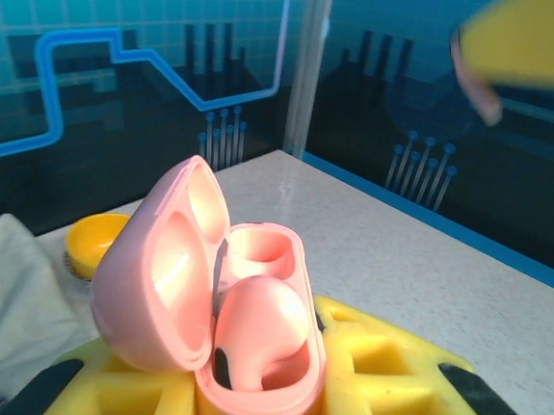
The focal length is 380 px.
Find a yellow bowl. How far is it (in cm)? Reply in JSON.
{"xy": [92, 236], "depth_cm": 49.0}
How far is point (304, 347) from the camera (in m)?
0.06
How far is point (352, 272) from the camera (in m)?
0.57
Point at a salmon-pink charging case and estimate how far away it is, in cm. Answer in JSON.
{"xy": [190, 215], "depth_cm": 7.7}
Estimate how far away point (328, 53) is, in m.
0.82
